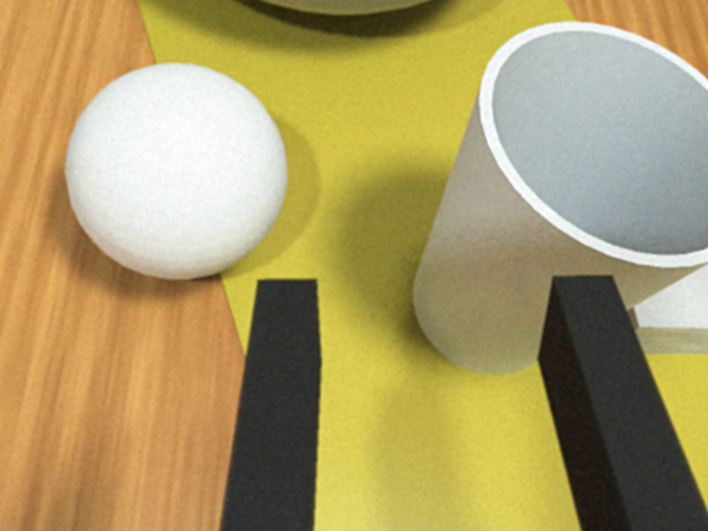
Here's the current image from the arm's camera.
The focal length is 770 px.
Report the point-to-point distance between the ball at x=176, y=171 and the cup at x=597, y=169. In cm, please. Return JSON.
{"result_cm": 13.3}
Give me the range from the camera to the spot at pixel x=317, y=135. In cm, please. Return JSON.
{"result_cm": 30.2}
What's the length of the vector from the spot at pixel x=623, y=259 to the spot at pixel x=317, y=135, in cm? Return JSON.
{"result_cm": 15.6}
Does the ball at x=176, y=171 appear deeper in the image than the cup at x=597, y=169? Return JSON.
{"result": false}
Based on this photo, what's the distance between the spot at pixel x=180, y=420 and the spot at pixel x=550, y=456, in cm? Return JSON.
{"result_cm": 12.1}
